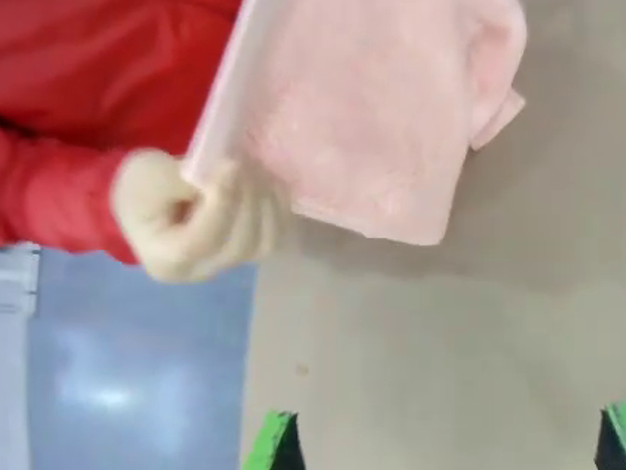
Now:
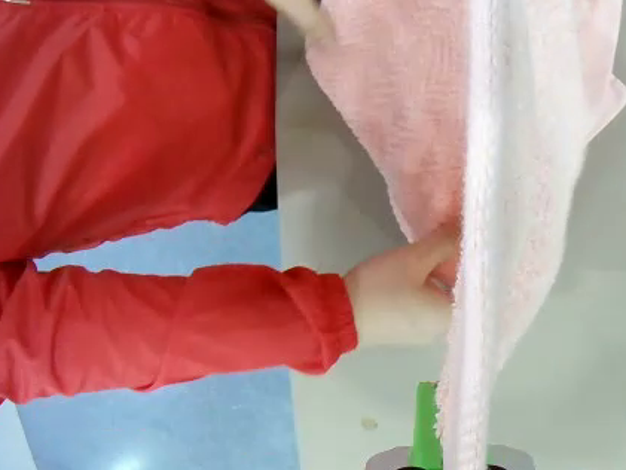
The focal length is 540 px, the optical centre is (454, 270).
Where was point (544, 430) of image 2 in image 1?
[439, 382]
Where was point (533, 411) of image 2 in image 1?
[431, 362]
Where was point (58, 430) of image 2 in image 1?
[61, 445]
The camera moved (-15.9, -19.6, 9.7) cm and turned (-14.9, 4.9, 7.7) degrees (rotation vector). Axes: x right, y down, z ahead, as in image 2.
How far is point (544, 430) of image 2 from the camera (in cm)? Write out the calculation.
Match in image 1: (439, 382)
Lens distortion: too large to triangulate
Depth by eye ≈ 54.3 cm
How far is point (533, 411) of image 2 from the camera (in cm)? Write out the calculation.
Match in image 1: (431, 362)
Lens distortion: small
Without the rotation = (431, 362) rotated by (14.9, -4.9, -7.7) degrees = (388, 226)
Parallax in y = 226 - 411 = -185 px
Pixels from centre = 226 - 270 = -44 px
Depth = (focal length * move down - pixels from centre * move ahead) / parallax = (540 * (-19.6) - (-44) * 9.7) / (-185) = (-10584 - (-426.8)) / (-185) = -10157.2 / (-185) = 54.9 cm
